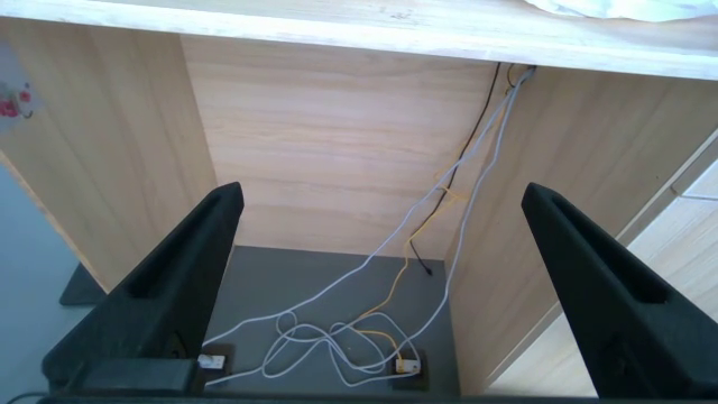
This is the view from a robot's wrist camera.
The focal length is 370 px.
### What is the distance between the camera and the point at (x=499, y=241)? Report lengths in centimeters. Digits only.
89.8

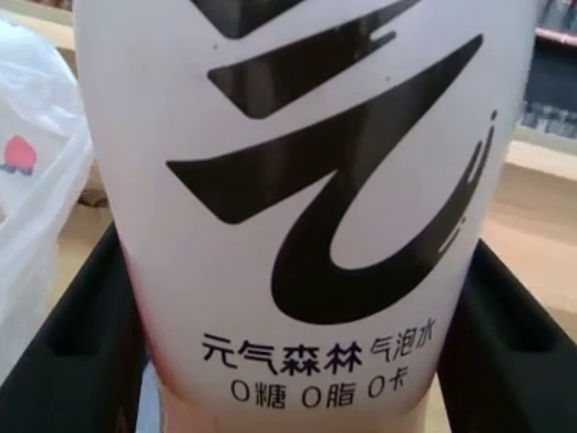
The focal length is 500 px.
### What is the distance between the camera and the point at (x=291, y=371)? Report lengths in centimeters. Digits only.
7.7

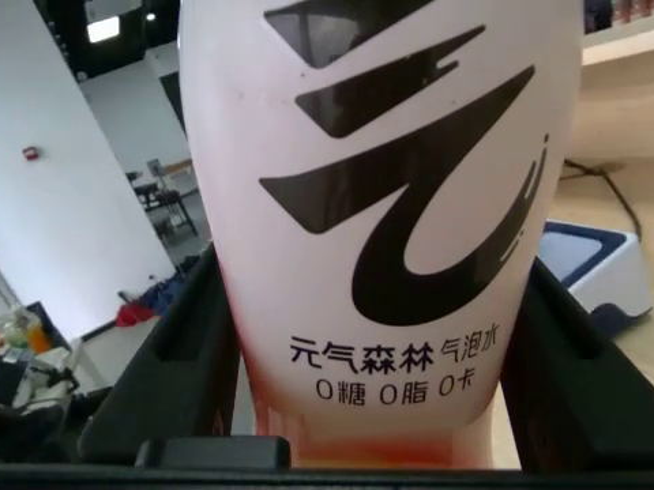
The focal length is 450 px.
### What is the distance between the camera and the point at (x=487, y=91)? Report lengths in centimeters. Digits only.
5.7

